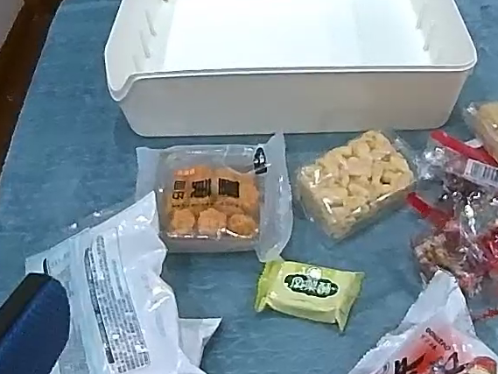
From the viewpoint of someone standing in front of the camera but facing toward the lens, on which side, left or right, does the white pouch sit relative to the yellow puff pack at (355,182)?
right
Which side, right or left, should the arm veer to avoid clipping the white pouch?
right
